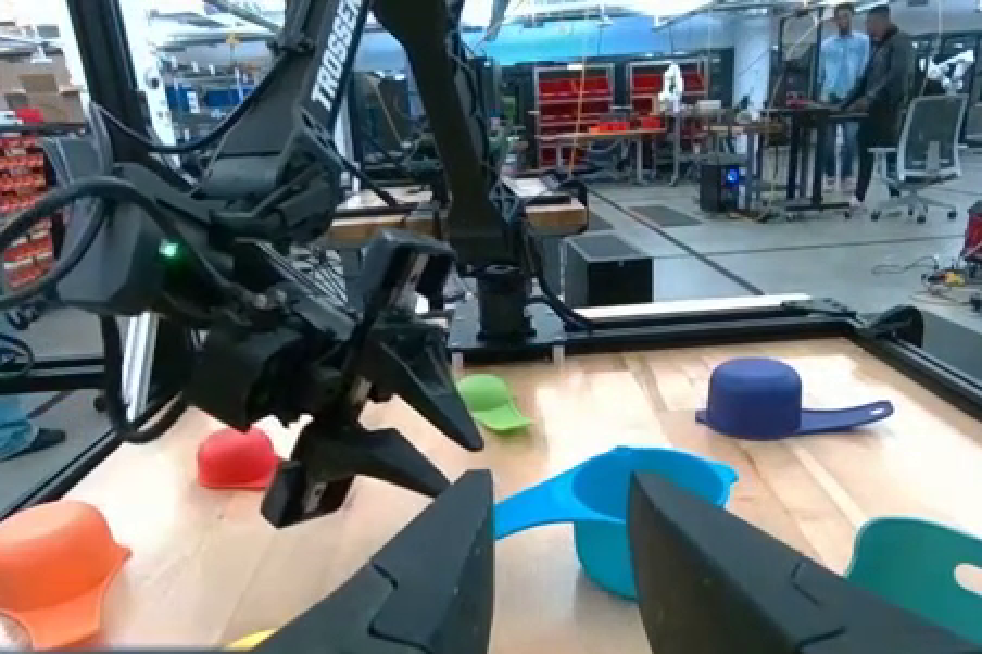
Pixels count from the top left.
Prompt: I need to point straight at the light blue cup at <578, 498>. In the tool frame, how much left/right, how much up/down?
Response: Right by 3.1 cm, down by 14.0 cm

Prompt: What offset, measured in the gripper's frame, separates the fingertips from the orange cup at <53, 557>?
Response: Left by 26.0 cm, down by 16.9 cm, forward by 23.3 cm

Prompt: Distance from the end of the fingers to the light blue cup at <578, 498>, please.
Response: 28.6 cm

